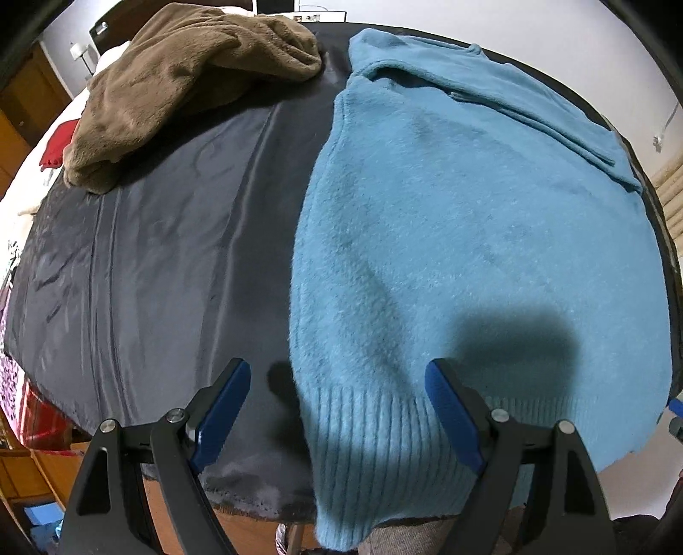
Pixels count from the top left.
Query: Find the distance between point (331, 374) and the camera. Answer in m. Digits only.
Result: 0.124
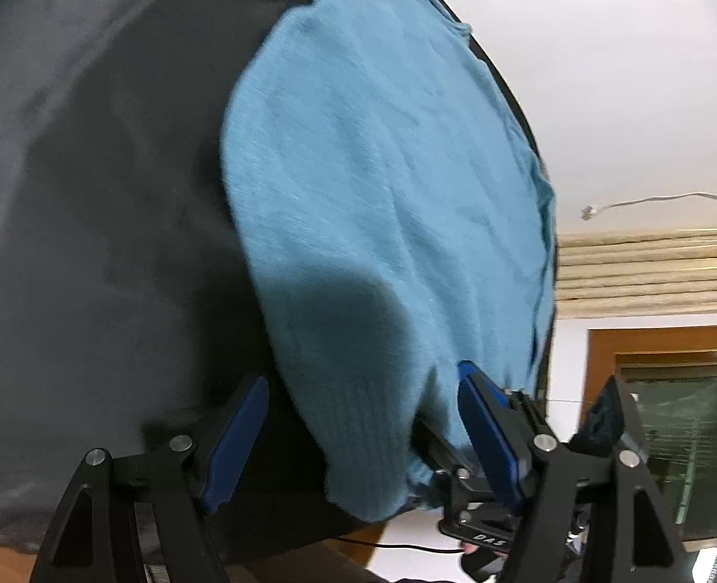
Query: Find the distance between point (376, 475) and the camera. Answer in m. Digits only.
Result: 0.134
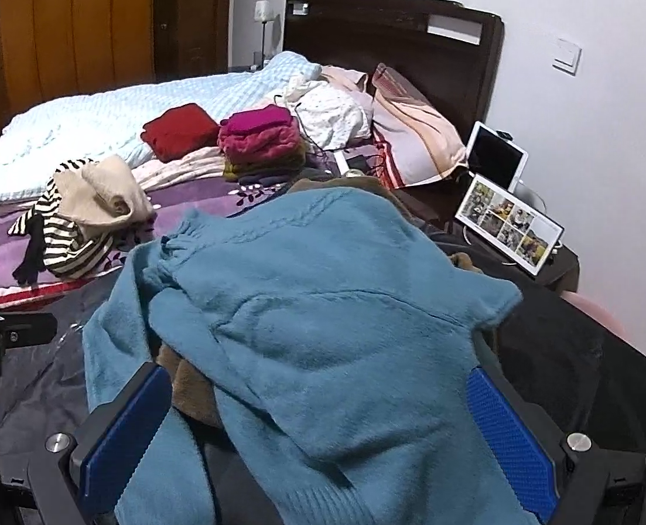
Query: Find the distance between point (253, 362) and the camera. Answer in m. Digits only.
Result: 0.246
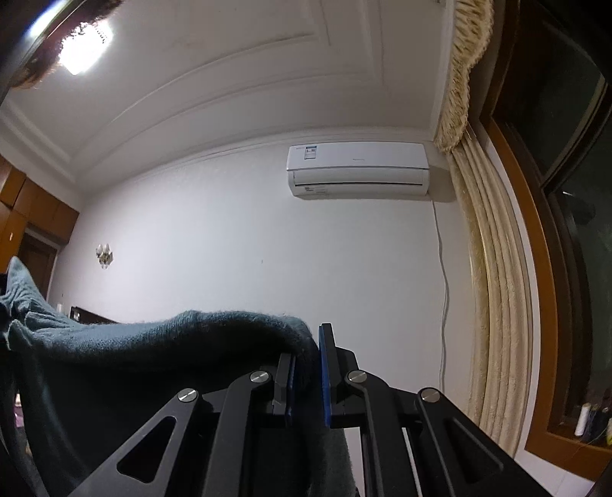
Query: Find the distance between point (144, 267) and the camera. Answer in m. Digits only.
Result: 1.506
